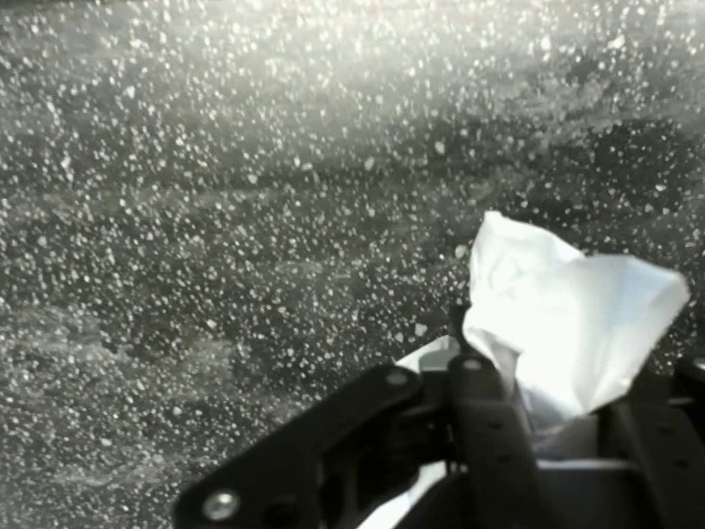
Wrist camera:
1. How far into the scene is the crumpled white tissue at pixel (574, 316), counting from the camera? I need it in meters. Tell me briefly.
0.121 m, roughly.
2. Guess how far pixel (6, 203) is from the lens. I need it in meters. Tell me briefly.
Estimated at 0.247 m.
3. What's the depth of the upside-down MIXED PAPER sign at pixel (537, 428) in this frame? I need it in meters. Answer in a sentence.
This photo doesn't show any upside-down MIXED PAPER sign.
